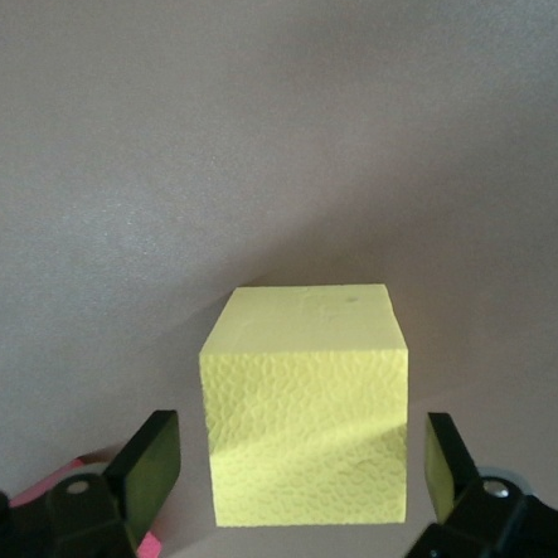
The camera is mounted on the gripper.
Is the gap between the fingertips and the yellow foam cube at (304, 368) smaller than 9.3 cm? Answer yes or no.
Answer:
yes
